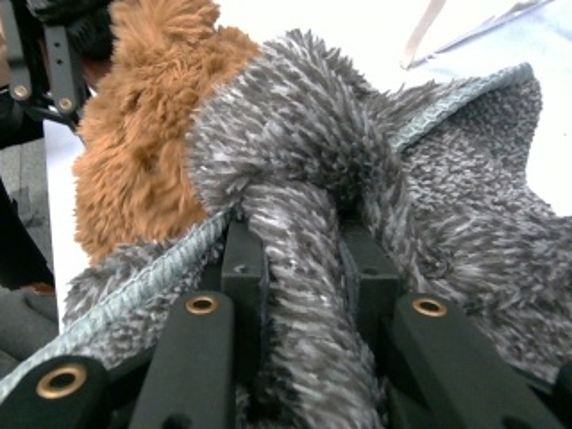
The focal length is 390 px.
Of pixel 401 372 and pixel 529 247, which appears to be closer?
pixel 401 372

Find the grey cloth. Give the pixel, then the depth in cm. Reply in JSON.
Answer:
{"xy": [456, 179], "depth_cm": 12.4}

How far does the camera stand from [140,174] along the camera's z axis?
0.473ft

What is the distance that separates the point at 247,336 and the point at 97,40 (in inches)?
8.19

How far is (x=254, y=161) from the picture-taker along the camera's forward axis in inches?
3.45

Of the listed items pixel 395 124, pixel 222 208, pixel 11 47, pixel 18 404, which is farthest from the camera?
pixel 11 47

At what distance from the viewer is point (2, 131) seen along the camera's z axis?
34.6 cm

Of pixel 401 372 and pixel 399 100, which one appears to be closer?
pixel 401 372

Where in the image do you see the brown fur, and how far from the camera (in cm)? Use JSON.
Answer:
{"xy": [143, 161], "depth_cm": 14.5}

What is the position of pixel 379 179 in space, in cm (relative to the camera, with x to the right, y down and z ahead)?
(2.2, -0.8, 9.6)

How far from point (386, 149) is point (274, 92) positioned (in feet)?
0.098

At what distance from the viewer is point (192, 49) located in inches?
6.07

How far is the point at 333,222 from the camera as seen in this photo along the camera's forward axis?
0.090 metres

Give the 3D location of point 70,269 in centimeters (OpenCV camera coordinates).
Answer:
(-14.8, 3.7, 25.4)

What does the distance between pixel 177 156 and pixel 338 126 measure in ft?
0.252

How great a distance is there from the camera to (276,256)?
82 mm

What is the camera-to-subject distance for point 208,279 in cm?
8.3

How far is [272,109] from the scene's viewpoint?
0.088 metres

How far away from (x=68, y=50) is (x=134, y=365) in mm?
187
